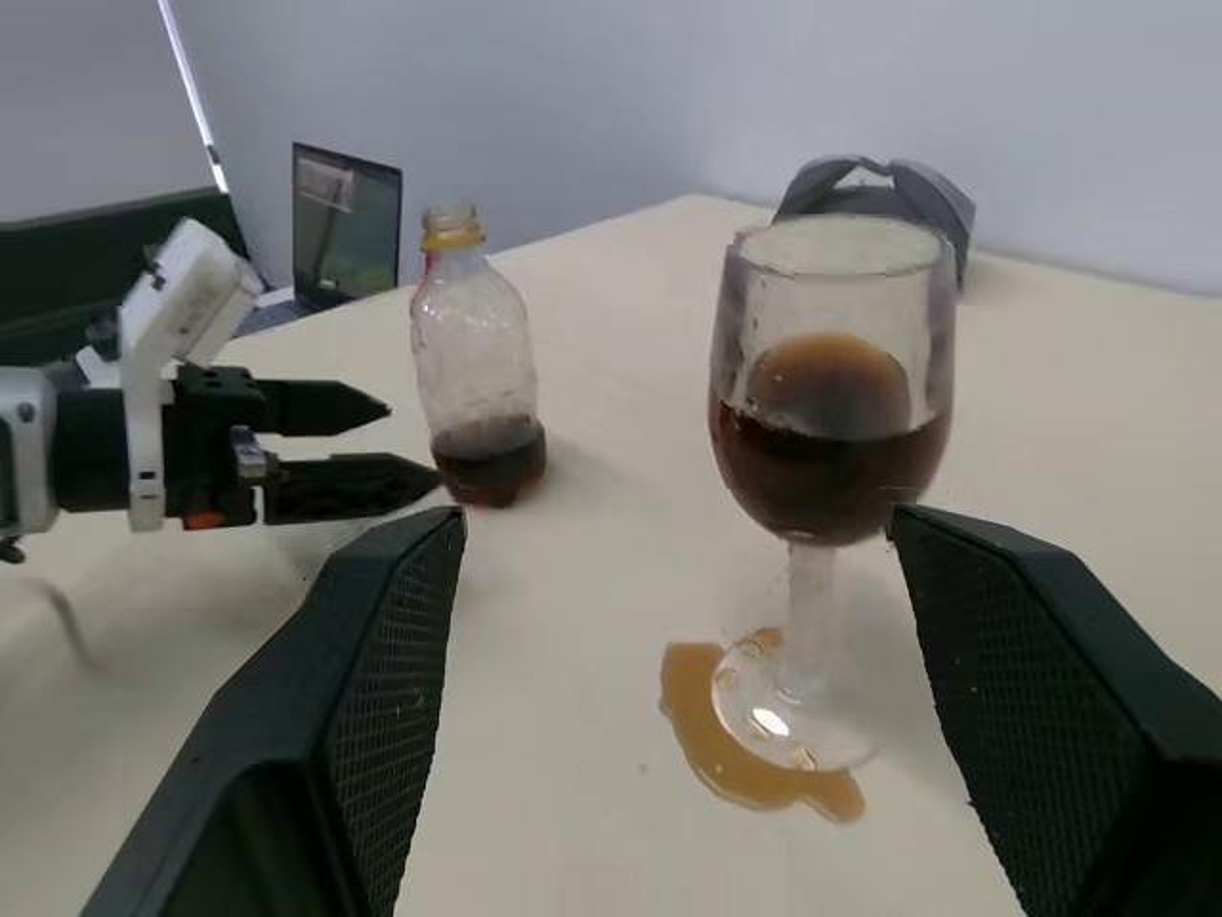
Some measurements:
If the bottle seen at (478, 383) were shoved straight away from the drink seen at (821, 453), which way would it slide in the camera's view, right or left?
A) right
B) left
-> B)
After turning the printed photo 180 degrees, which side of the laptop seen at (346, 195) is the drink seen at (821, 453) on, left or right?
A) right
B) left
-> B)
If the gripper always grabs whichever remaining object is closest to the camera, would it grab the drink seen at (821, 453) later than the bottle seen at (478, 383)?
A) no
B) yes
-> A)
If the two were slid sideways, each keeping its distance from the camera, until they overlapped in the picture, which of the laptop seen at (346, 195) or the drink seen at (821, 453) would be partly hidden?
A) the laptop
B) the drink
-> A)
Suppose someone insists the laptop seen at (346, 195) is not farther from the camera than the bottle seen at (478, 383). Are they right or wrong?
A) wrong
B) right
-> A)
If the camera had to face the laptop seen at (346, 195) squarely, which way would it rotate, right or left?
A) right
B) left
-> B)
